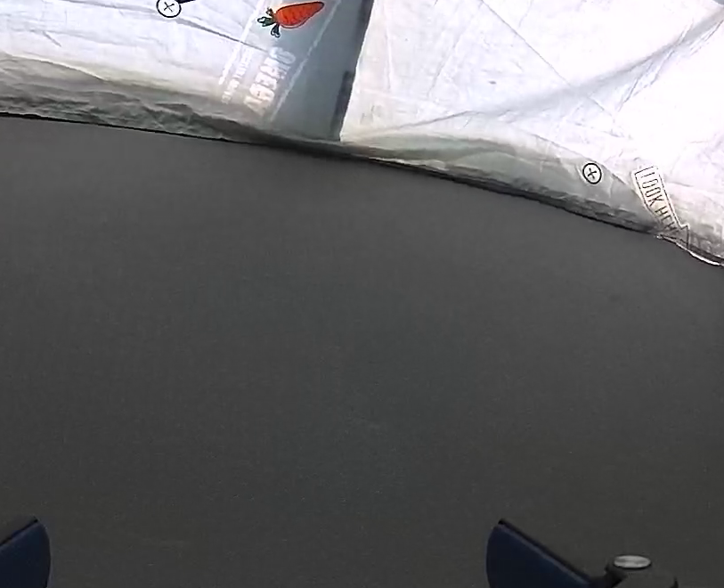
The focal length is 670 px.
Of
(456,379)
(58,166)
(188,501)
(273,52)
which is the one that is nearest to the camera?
(188,501)

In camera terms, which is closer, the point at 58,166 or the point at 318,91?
the point at 58,166

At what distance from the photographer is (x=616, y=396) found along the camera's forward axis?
58.5 cm

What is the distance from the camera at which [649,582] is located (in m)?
0.09

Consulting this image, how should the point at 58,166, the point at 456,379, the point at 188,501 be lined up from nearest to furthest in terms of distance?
1. the point at 188,501
2. the point at 456,379
3. the point at 58,166

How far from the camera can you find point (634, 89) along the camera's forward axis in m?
0.78

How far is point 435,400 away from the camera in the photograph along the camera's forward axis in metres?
0.51

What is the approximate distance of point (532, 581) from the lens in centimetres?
11.6

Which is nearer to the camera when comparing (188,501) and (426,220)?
(188,501)

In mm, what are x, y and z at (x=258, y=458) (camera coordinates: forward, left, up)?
(425, 67, -108)

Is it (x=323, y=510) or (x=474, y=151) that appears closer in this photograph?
(x=323, y=510)

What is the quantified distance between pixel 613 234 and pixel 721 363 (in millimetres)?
238

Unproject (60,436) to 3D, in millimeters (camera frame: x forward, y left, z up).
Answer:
(393, 194, -90)

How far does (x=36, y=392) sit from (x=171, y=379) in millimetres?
97

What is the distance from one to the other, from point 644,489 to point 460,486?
173mm

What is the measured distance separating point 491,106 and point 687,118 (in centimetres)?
28.2

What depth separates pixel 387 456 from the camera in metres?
0.46

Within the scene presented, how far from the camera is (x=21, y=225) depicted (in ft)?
1.80

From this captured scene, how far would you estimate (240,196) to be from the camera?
0.68 m

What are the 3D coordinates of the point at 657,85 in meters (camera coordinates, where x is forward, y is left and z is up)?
(0.774, -0.387, 0.274)

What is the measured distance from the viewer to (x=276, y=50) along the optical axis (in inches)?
28.80

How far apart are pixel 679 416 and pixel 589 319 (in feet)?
0.46

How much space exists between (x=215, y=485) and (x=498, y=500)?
7.87 inches
